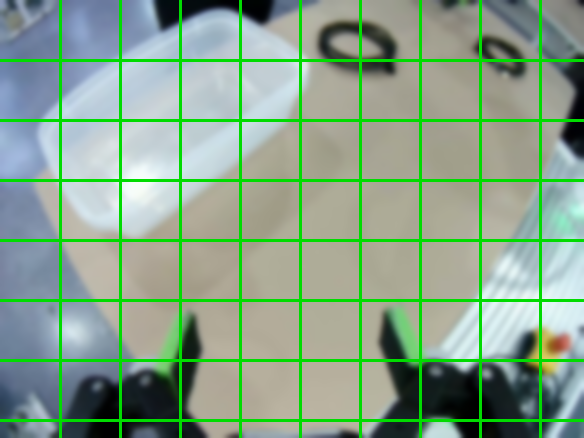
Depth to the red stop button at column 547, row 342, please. Close to 488 millimeters.
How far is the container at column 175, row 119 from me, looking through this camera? 465 millimeters.
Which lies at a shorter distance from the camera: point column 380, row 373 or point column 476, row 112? Point column 380, row 373 sits closer.
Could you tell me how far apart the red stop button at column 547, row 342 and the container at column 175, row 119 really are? ~794 millimeters
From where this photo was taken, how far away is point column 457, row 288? Roughly 425 millimeters.
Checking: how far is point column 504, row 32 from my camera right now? 687 millimeters or so.
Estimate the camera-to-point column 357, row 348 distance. Depth: 388 millimeters.
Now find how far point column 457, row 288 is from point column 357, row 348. approx 171 millimeters
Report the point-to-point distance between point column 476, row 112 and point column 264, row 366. Approximately 576 millimeters.
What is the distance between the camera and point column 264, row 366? It's about 372 millimeters away.
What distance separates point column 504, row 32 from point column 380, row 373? Around 937 millimeters.
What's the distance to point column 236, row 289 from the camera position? Depth: 400 millimeters.
